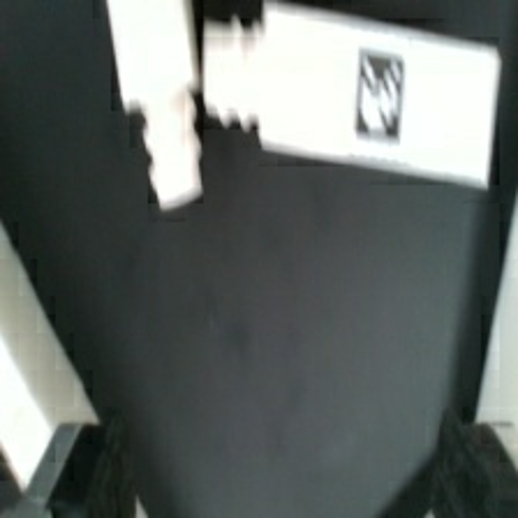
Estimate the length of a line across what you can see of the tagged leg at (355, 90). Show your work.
Actual size ≈ 13.6 cm
Edge pixels: (204, 65), (494, 114)
Apparent size = √((494 − 204)² + (114 − 65)²) = 294 px
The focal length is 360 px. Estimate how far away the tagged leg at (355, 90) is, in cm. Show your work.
Distance = focal length × actual size / apparent size = 360 × 13.6 / 294 = 16.7 cm
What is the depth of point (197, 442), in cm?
20.5
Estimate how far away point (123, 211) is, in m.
0.190
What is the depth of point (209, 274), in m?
0.196
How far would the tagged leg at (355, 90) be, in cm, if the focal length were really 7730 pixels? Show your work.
Distance = focal length × actual size / apparent size = 7730 × 13.6 / 294 = 357.6 cm
